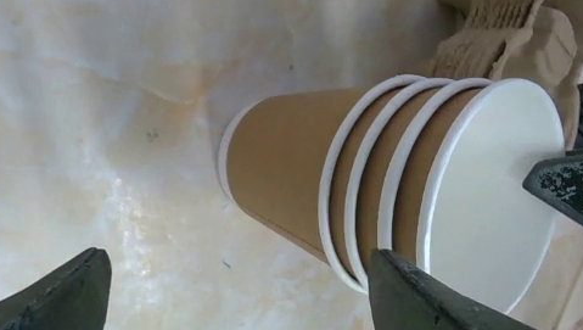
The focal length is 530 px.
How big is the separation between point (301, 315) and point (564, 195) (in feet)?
0.563

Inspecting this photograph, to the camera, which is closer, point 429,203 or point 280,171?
point 429,203

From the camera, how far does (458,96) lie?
0.181 metres

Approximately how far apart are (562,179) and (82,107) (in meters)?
0.193

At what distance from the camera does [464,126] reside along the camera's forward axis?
0.169m

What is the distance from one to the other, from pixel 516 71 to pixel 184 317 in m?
0.226

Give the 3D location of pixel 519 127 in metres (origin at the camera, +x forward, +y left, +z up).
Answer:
(0.200, -0.082, 0.013)

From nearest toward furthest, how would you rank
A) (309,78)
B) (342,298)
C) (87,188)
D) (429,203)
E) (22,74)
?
(429,203)
(22,74)
(87,188)
(309,78)
(342,298)

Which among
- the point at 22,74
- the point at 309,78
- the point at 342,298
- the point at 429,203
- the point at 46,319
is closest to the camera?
the point at 46,319

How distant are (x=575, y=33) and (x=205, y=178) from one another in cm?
24.5

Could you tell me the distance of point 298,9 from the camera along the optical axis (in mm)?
285

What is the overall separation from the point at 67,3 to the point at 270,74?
0.356ft

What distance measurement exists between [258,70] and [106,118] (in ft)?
0.280

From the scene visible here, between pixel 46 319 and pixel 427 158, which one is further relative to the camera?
pixel 427 158

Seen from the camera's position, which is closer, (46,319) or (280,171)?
(46,319)

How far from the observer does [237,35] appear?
264mm

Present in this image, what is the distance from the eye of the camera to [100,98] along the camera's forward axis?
8.80 inches

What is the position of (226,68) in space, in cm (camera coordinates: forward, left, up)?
(26.3, 3.3, 4.8)

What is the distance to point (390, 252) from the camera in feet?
0.462

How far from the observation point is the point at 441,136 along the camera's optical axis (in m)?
0.168

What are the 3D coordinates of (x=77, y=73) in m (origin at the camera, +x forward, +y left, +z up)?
(0.216, 0.091, 0.039)

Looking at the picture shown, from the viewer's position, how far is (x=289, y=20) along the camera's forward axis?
28.3 centimetres

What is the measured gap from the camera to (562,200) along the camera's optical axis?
0.682 feet
